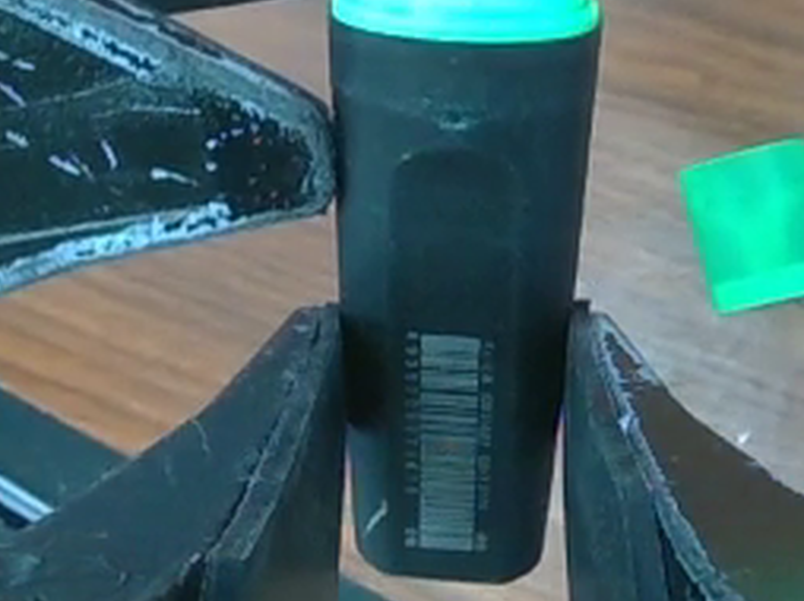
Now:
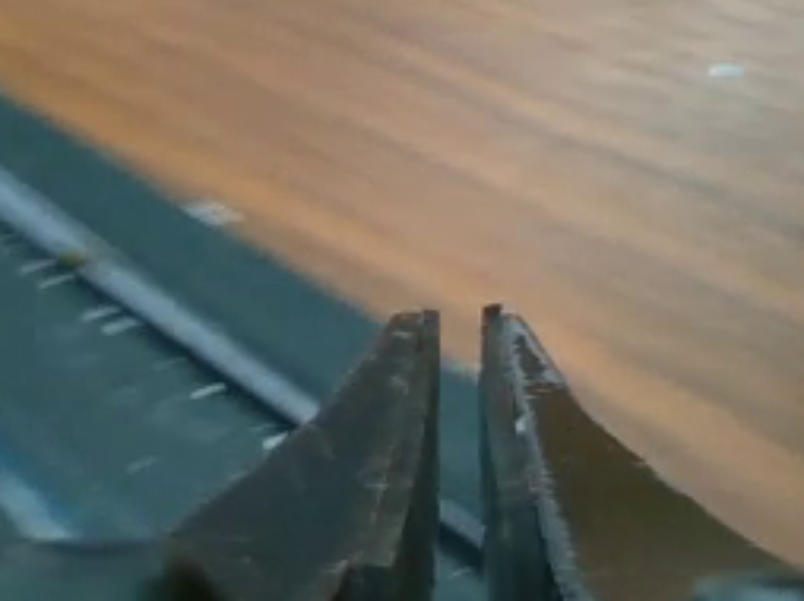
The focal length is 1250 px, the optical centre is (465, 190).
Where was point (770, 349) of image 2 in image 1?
out of view
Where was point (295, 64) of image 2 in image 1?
hidden
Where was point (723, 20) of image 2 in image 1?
[741, 398]
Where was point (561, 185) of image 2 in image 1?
hidden
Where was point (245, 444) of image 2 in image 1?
on the gripper
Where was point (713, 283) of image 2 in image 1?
hidden
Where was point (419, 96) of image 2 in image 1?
hidden
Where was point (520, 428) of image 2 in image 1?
on the gripper
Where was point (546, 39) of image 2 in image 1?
hidden
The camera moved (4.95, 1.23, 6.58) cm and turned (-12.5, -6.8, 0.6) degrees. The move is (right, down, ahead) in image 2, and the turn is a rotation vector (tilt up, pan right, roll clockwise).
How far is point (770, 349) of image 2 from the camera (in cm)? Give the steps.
In image 1: out of view, so can't triangulate
Depth by eye ≈ 19.3 cm
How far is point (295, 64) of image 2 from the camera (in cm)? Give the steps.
In image 1: hidden, so can't triangulate
Depth by eye ≈ 24.7 cm
